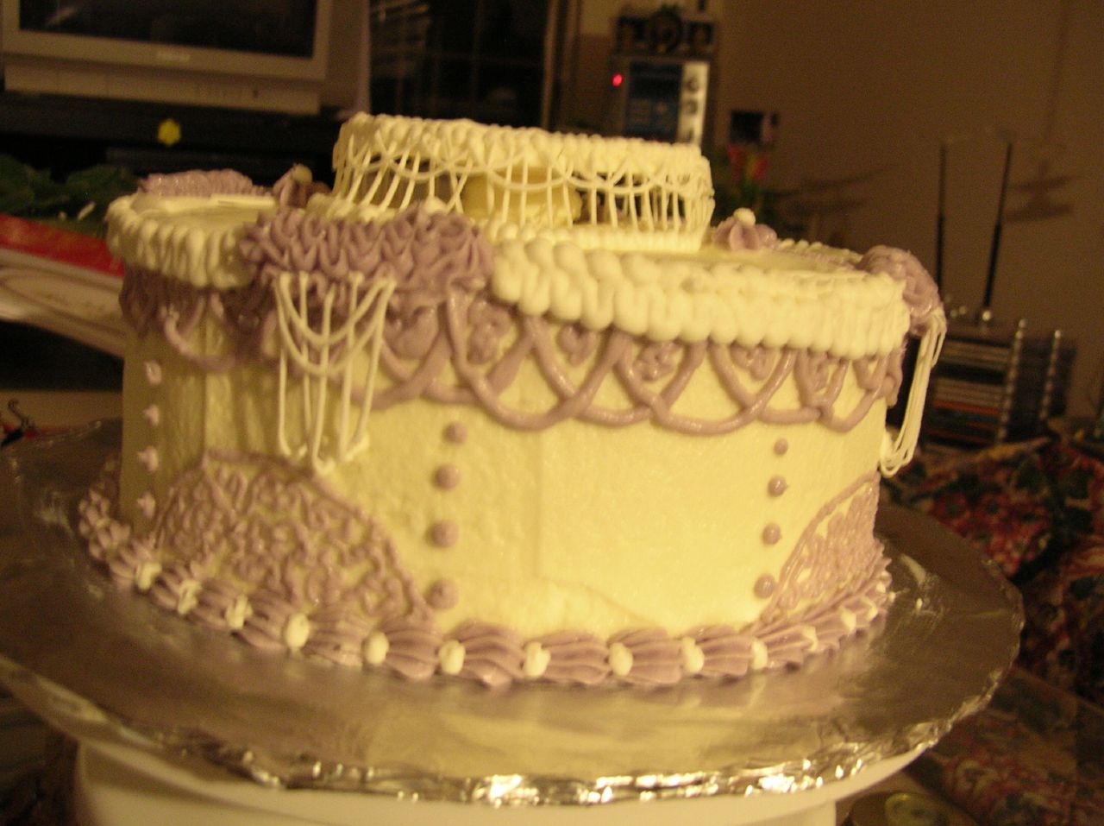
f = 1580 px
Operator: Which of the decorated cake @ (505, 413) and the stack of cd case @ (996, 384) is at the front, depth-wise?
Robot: The decorated cake is the nearer one.
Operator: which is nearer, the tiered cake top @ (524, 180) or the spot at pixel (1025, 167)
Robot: The tiered cake top @ (524, 180) is closest.
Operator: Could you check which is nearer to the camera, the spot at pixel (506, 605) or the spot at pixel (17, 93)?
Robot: The spot at pixel (506, 605) is closer.
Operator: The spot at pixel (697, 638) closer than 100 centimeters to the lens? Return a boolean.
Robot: True
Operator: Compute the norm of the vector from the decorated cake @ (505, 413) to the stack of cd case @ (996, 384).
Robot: Around 68.2 centimeters.
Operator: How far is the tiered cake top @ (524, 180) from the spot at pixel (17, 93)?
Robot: It's about 93.4 centimeters.
